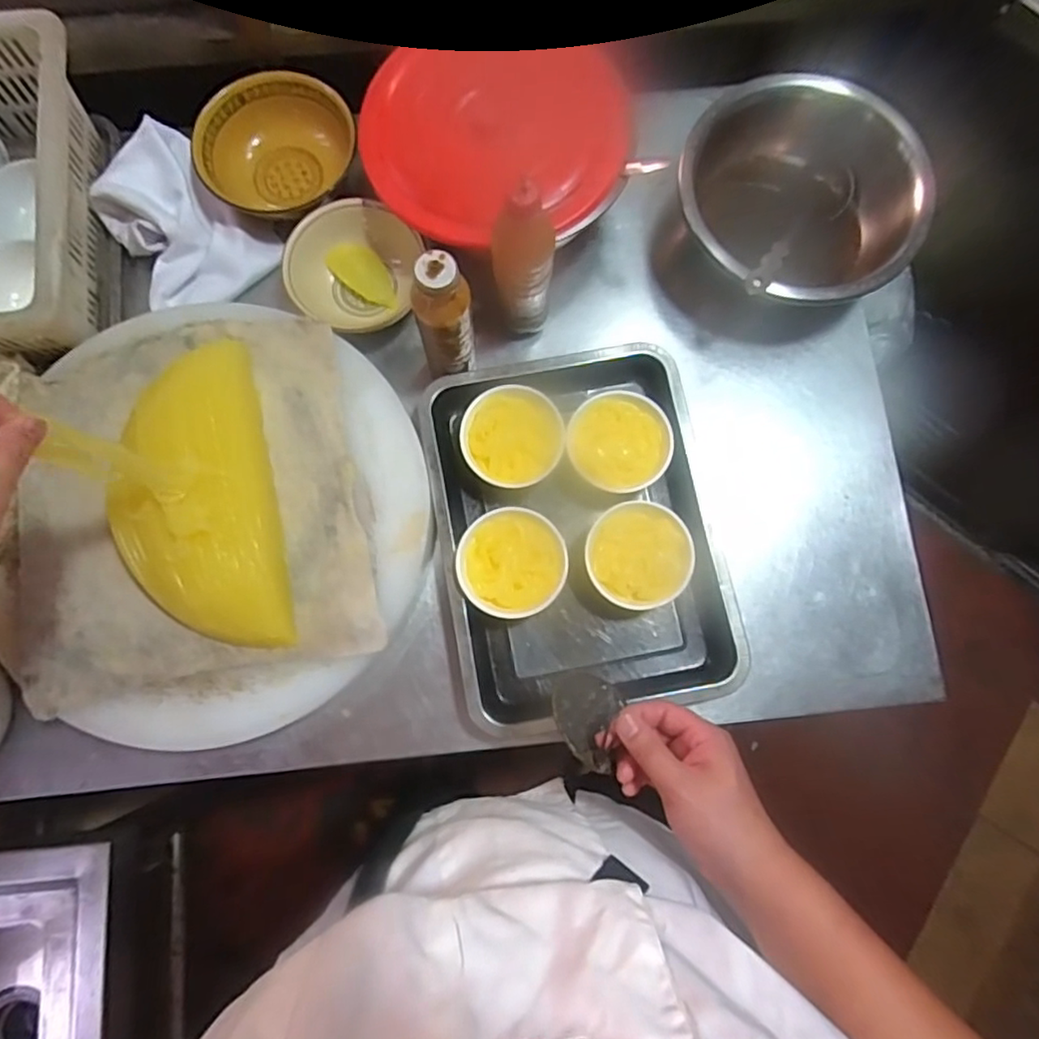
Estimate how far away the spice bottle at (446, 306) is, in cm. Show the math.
Opposite edges: (435, 249), (450, 374)
Real size ≈ 12.9 cm
Size in pixels = √((450 − 435)² + (374 − 249)²) = 126 px
Focal length ≈ 610 px
Distance = focal length × real size ÷ size in pixels = 610 × 12.9 ÷ 126 = 62.5 cm
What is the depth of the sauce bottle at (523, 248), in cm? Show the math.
Opposite edges: (532, 183), (513, 333)
Real size ≈ 15.5 cm
Size in pixels = √((532 − 513)² + (333 − 183)²) = 151 px
Distance = focal length × real size ÷ size in pixels = 610 × 15.5 ÷ 151 = 62.6 cm
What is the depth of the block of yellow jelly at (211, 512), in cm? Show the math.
Opposite edges: (196, 347), (248, 648)
Real size ≈ 29.7 cm
Size in pixels = √((248 − 196)² + (648 − 347)²) = 305 px
Distance = focal length × real size ÷ size in pixels = 610 × 29.7 ÷ 305 = 59.4 cm
